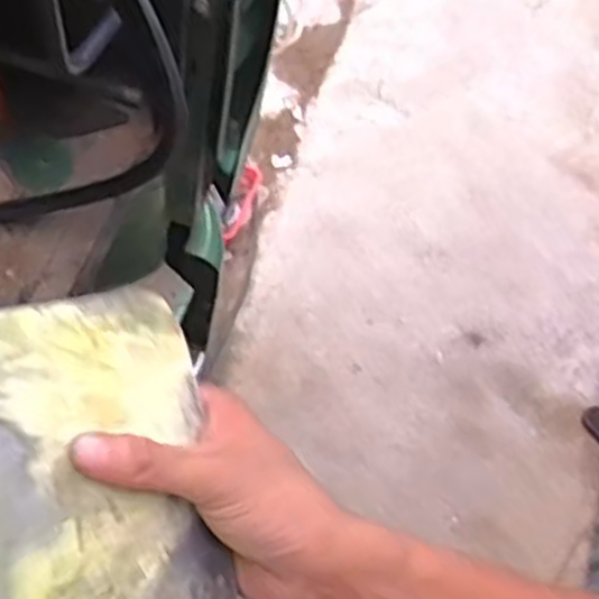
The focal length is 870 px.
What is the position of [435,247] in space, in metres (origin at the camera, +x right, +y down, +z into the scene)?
(0.437, -0.166, 2.880)

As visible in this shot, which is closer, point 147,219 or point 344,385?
point 147,219

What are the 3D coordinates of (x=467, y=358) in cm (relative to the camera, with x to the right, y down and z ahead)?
(50.4, 18.0, 267.7)

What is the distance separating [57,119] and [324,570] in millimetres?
1117

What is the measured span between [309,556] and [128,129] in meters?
1.150

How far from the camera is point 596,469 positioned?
2498mm

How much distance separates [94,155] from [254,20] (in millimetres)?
321

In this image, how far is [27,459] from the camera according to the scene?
1.128 feet

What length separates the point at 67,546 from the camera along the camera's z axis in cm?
34.5

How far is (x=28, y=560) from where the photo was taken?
0.336m

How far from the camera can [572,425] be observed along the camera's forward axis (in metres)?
2.587

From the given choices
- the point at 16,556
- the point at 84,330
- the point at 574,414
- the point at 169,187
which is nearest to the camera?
the point at 16,556

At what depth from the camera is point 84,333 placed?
1.208 ft

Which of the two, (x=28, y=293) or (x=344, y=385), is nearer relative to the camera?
(x=28, y=293)

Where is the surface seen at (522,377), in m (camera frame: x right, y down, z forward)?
(0.657, 0.234, 2.637)

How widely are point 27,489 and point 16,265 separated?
0.973 meters

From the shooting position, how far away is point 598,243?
9.219 feet

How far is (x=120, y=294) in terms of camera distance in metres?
0.383

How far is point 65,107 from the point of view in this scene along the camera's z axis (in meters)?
1.350

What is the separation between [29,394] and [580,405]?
246.0cm

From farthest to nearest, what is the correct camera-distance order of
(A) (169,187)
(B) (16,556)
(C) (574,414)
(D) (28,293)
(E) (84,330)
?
(C) (574,414), (A) (169,187), (D) (28,293), (E) (84,330), (B) (16,556)

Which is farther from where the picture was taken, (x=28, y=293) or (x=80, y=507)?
(x=28, y=293)

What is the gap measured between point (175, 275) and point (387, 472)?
1.056 meters
